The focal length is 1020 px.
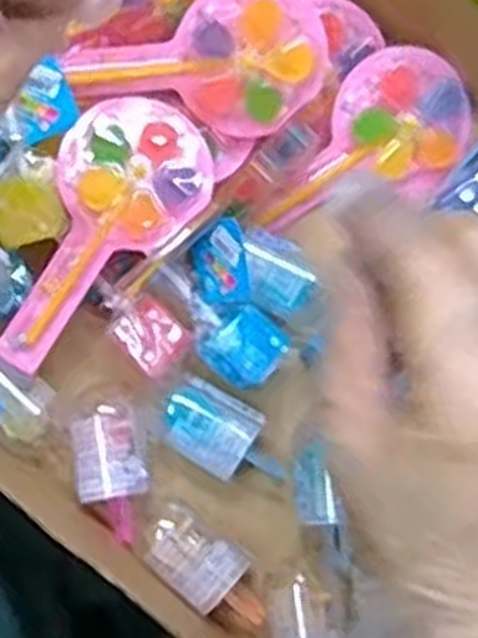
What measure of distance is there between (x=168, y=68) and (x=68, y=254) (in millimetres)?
97

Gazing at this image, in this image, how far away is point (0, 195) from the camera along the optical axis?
0.441m

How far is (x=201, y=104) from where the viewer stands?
0.465m

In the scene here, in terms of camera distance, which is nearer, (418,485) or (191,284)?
(418,485)

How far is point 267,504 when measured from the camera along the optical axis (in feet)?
1.559

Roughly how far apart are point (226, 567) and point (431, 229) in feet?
0.674

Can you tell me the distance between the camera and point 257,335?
0.455 metres

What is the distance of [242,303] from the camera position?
1.493 ft

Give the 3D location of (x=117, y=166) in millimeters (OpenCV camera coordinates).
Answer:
(-54, -67, 446)

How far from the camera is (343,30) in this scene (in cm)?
49.7

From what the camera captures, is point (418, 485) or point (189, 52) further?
point (189, 52)

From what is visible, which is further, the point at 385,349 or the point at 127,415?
the point at 127,415

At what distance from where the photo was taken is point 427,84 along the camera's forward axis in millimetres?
494

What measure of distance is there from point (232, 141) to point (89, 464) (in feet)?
0.527

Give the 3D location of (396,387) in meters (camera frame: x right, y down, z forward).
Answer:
(0.043, 0.019, 0.291)

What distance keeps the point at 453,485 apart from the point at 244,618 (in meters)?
0.215

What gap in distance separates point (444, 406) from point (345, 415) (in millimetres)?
34

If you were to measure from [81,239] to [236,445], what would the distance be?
112mm

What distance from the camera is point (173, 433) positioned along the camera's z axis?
45.0cm

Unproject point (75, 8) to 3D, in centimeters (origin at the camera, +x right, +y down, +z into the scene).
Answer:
(-5.5, -10.5, 34.1)

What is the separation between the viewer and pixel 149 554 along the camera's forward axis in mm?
441
